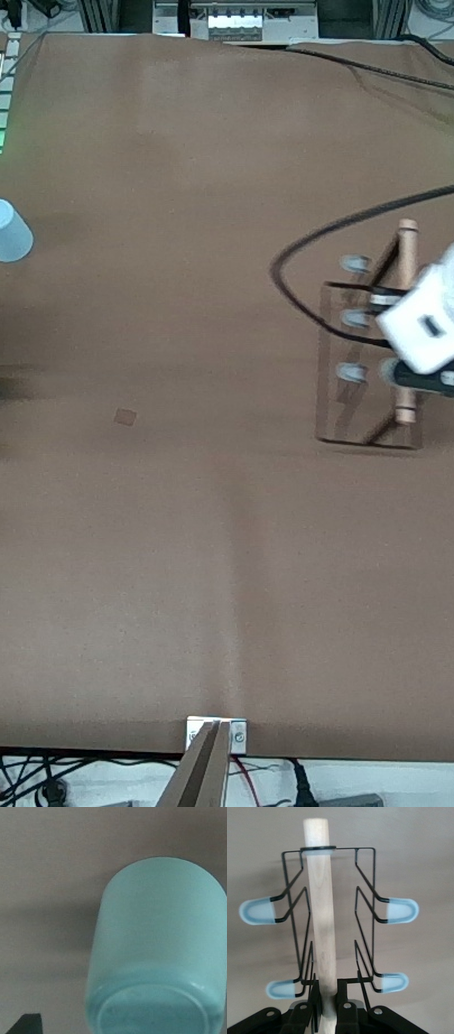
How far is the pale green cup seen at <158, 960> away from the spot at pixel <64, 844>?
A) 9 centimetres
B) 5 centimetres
A) 9 centimetres
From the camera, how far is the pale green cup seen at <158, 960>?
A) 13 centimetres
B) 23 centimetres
A) 13 centimetres
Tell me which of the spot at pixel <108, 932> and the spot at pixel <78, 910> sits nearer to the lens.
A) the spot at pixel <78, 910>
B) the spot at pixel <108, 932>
B) the spot at pixel <108, 932>
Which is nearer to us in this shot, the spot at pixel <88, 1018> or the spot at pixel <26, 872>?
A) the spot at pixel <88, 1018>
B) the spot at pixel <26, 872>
A) the spot at pixel <88, 1018>
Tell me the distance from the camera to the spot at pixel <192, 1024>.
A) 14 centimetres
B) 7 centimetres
A) 14 centimetres
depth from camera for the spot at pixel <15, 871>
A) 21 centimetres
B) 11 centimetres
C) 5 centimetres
A) 21 centimetres
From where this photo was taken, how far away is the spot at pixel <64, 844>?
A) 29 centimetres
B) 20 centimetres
B) 20 centimetres
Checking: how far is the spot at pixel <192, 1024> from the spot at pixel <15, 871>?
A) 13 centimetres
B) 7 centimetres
A) 13 centimetres
